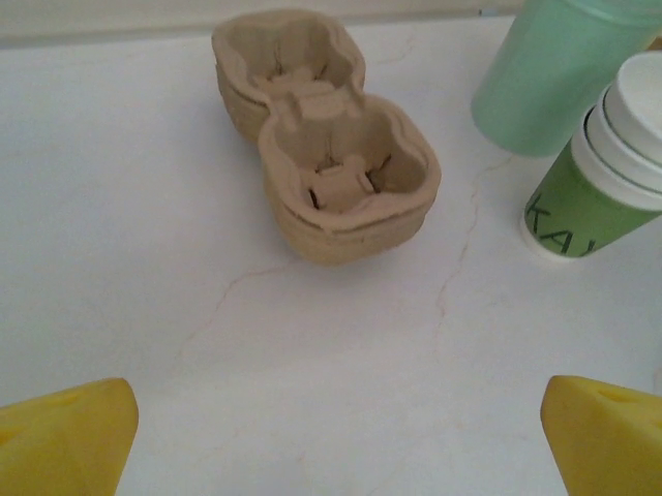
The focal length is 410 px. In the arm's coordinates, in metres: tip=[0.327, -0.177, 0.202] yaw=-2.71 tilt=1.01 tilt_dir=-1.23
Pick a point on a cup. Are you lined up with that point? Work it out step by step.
Cup: at (610, 175)
Spot straight below the gripper: (298, 460)
Gap right in the image ≈ 0.179 m
Gap up in the image ≈ 0.147 m
Image right, in the arm's axes = (cos(yaw), sin(yaw)) = (cos(-2.71), sin(-2.71)) = (-0.908, -0.418)
Image up, in the arm's axes = (-sin(yaw), cos(yaw)) = (0.418, -0.908)
Move = gap right * image right + gap up * image up = 0.179 * (-0.908, -0.418) + 0.147 * (0.418, -0.908) = (-0.101, -0.208) m
Target = tip + move = (0.327, -0.177) + (-0.101, -0.208) = (0.226, -0.385) m
Length of the move = sqrt((-0.101)^2 + (-0.208)^2) = 0.231 m
Lined up (within 0.02 m)? 0.231 >= 0.02, so no
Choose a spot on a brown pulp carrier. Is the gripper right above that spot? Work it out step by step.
Brown pulp carrier: at (331, 165)
Spot straight below the gripper: (298, 460)
Gap right in the image ≈ 0.014 m
Gap up in the image ≈ 0.192 m
Image right, in the arm's axes = (cos(yaw), sin(yaw)) = (cos(-2.71), sin(-2.71)) = (-0.908, -0.418)
Image up, in the arm's axes = (-sin(yaw), cos(yaw)) = (0.418, -0.908)
Move = gap right * image right + gap up * image up = 0.014 * (-0.908, -0.418) + 0.192 * (0.418, -0.908) = (0.068, -0.180) m
Target = tip + move = (0.327, -0.177) + (0.068, -0.180) = (0.395, -0.357) m
Length of the move = sqrt(0.068^2 + (-0.180)^2) = 0.192 m
Lined up (within 0.02 m)? 0.192 >= 0.02, so no
